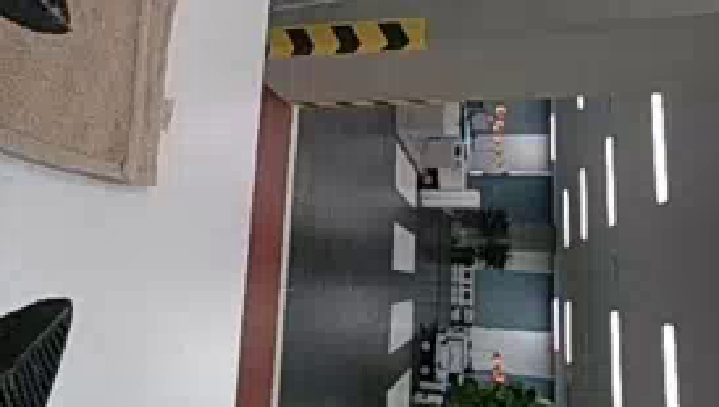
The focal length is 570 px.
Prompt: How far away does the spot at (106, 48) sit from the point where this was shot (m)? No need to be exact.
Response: 0.3

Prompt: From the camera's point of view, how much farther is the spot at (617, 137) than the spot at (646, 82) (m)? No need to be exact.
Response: 5.5

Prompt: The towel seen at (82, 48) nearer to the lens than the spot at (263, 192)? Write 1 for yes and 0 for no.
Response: 1

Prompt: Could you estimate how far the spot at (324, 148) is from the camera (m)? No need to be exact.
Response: 3.8

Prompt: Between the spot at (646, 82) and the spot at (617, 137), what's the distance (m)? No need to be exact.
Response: 6.0

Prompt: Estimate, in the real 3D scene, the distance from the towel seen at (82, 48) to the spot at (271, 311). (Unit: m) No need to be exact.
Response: 2.7

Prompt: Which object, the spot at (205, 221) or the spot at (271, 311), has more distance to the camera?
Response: spot at (271, 311)

